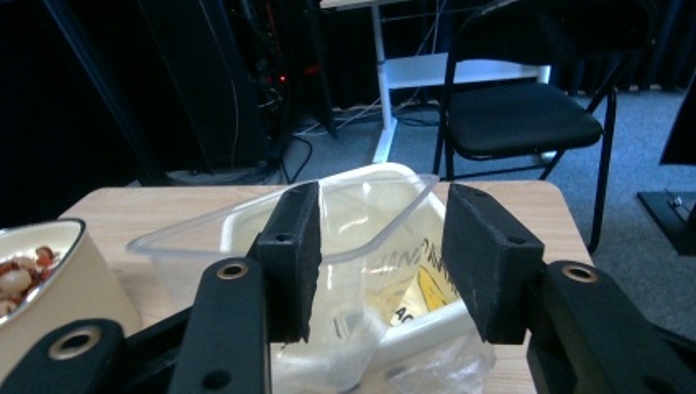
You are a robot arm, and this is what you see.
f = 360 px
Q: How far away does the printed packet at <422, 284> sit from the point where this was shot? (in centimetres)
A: It's 33.3 cm away.
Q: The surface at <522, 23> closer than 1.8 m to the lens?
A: yes
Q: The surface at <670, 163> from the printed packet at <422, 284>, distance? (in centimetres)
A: About 123.1 cm.
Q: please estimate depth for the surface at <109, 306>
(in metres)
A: 0.355 m.
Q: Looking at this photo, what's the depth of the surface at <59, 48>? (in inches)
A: About 48.7 in from the camera.
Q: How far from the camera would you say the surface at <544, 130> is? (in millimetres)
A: About 922 mm.
